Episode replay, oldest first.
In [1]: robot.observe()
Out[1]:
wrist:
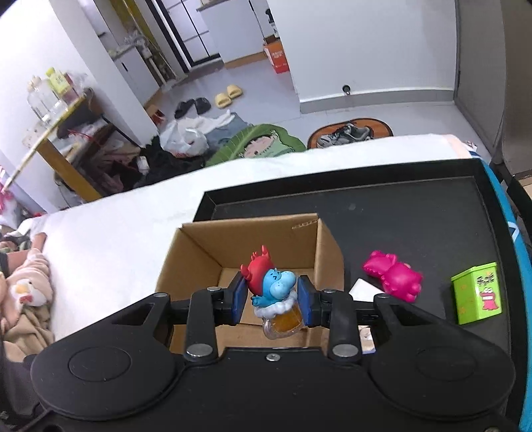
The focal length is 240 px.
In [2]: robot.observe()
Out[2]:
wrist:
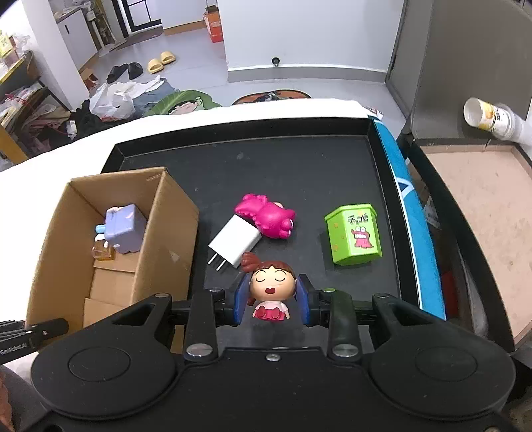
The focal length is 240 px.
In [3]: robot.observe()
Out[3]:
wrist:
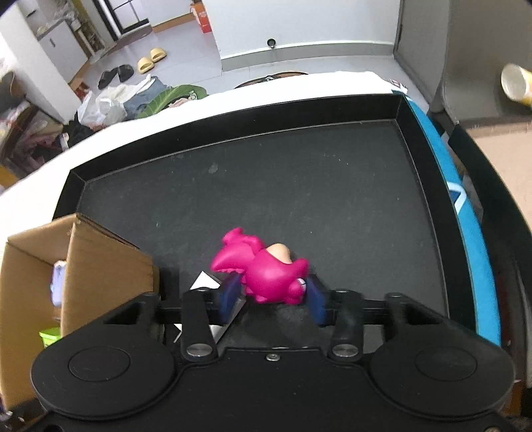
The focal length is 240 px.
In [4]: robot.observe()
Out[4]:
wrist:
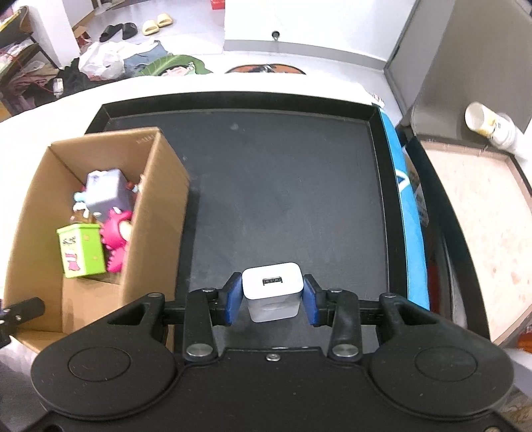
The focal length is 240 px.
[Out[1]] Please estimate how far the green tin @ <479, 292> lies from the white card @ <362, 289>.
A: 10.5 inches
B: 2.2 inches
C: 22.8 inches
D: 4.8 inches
D
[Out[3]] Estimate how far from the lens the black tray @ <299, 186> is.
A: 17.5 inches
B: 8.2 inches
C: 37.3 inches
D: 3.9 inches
B
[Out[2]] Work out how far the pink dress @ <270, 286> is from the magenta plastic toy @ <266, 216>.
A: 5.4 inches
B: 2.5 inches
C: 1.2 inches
A
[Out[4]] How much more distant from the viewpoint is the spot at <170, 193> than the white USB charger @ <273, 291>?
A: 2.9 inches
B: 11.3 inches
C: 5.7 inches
A
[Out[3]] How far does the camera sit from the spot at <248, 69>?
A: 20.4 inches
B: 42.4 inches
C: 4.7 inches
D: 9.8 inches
B
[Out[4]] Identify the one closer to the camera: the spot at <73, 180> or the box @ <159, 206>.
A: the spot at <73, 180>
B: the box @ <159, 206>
B
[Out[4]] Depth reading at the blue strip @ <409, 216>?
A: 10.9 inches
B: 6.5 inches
A
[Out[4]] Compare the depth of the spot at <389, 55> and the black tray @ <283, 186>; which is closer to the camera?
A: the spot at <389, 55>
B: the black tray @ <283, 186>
B
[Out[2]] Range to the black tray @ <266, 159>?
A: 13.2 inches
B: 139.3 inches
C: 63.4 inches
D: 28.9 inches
A
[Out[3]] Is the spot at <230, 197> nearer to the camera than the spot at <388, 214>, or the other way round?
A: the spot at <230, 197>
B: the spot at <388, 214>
B
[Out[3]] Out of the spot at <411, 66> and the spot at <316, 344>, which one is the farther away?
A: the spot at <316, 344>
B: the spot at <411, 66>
B
